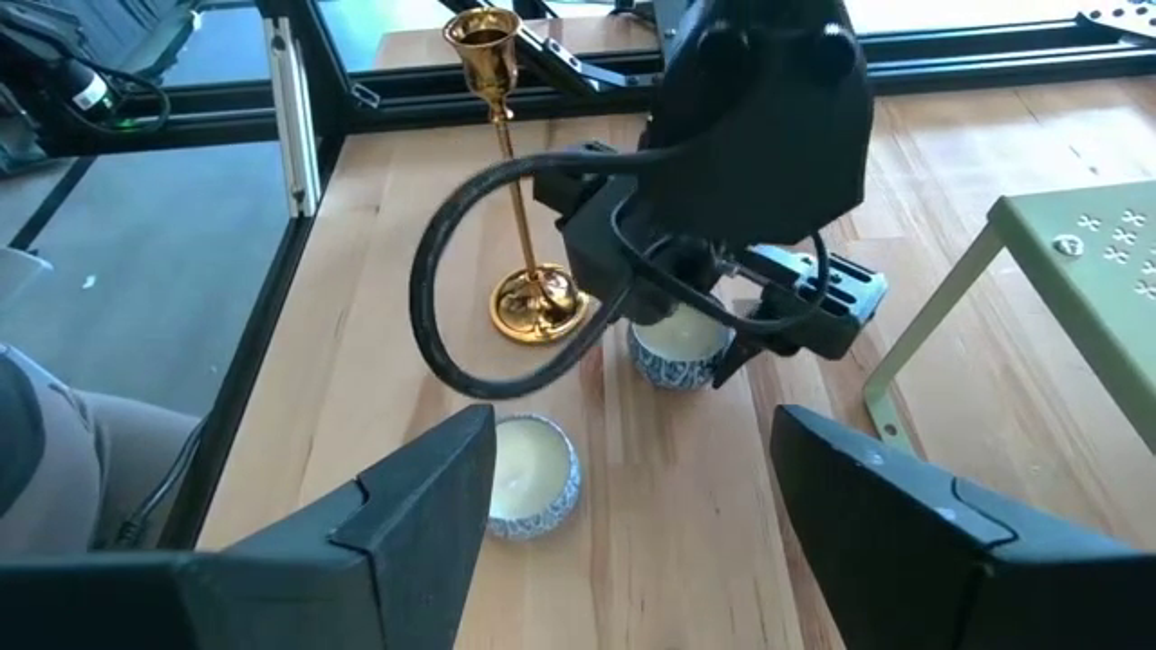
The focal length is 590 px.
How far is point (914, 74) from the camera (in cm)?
50.3
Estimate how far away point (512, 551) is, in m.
0.303
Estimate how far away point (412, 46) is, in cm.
60.0
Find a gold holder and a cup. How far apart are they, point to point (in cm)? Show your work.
Gold holder: at (539, 304), depth ≈ 38.7 cm
Cup: at (676, 345), depth ≈ 33.6 cm
Difference across the image ≈ 8.7 cm
Depth difference = 38.7 − 33.6 = 5.1 cm
Distance = √(difference across the image² + depth difference²) = √(8.7² + 5.1²) = 10.1 cm
